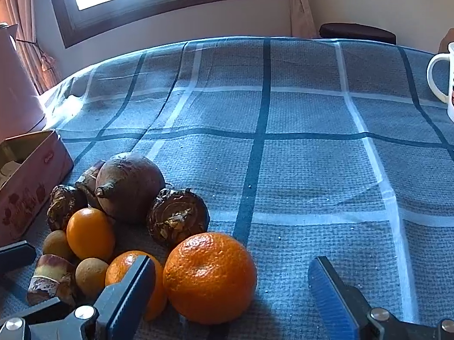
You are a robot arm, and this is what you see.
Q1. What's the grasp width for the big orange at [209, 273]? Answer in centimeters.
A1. I'd estimate 4.4 centimeters.

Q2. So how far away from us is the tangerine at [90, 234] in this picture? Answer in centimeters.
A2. I'd say 15.1 centimeters.

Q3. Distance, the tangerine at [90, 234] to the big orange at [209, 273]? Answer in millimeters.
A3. About 90 millimeters apart.

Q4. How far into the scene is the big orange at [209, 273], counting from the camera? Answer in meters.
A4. Roughly 0.112 meters from the viewpoint.

